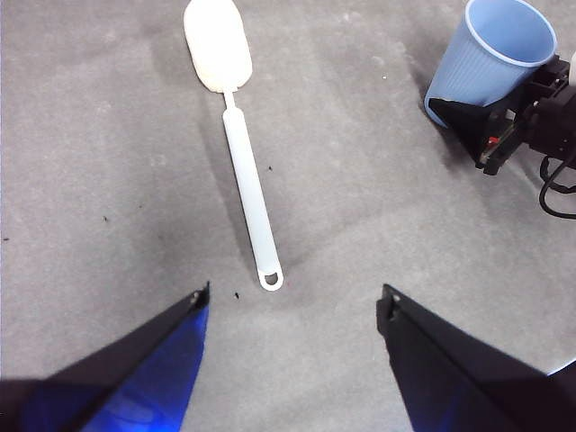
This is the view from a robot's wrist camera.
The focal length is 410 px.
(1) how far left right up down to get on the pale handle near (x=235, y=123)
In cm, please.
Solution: 5.3 centimeters to the left and 2.2 centimeters up in the gripper's frame.
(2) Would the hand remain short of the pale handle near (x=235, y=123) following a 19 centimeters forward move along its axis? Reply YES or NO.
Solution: YES
